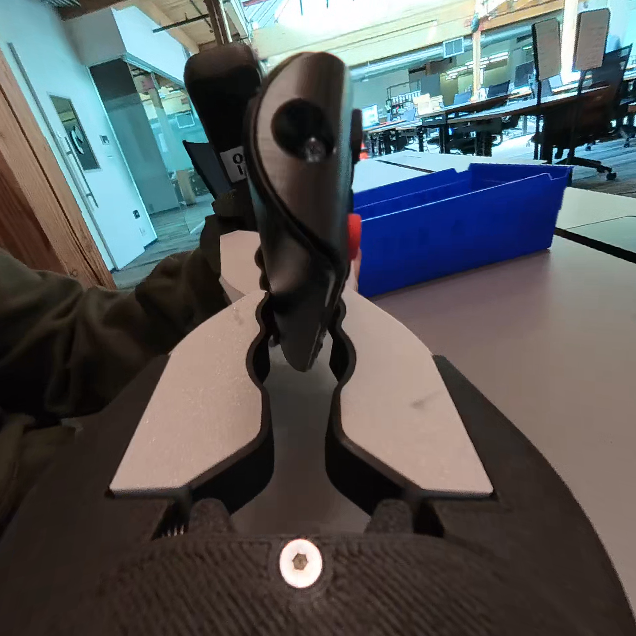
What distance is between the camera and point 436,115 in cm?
445.3

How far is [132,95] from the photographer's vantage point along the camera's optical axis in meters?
4.74

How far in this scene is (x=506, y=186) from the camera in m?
0.43

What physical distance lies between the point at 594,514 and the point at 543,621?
193mm

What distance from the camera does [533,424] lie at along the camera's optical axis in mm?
246

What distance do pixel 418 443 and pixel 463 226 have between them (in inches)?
16.84

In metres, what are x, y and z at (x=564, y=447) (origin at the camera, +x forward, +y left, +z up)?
(0.227, -0.150, -0.079)

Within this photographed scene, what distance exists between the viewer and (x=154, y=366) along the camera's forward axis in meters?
0.09

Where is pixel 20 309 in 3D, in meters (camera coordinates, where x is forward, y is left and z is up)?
(0.343, 0.299, 0.009)

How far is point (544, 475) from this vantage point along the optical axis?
0.224ft

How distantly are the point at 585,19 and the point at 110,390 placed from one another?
10.983 ft

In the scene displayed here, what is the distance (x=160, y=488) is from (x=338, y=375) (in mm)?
59

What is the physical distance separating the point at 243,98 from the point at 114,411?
0.20 meters

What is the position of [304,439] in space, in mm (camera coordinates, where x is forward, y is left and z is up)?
(272, 11, -92)

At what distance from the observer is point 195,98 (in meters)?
0.20

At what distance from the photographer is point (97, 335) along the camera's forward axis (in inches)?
13.96

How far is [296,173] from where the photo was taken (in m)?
0.06

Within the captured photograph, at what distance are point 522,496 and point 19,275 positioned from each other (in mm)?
458
